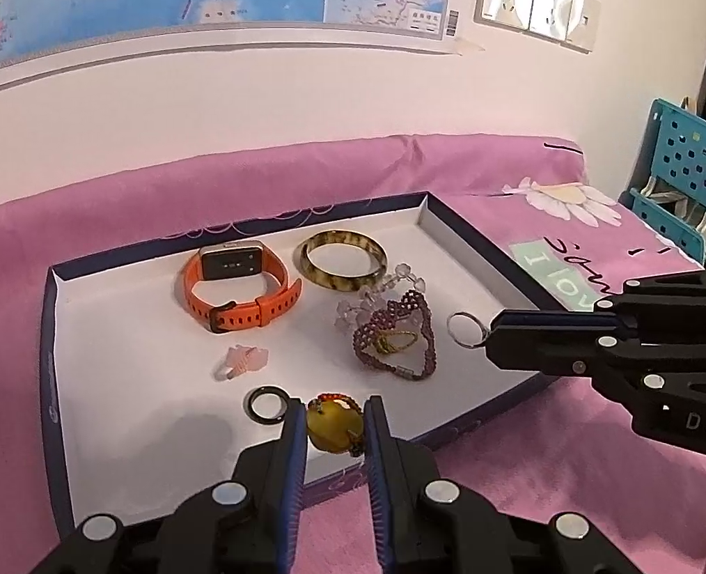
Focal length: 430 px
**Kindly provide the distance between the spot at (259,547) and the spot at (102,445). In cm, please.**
About 15.0 cm

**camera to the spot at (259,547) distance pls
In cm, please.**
About 6.7 cm

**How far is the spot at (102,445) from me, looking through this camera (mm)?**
About 171 mm

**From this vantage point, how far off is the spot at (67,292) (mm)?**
About 233 mm

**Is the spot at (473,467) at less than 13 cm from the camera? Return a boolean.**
False

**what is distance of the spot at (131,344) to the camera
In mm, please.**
About 223 mm

